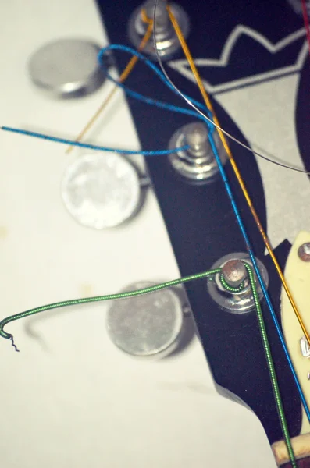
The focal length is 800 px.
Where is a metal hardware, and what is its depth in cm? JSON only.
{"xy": [101, 190], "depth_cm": 24.3}
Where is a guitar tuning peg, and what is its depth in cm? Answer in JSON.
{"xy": [234, 281], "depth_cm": 20.5}
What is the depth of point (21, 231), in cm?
25.2
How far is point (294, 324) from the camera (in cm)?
20.8
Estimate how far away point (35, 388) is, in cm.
23.5
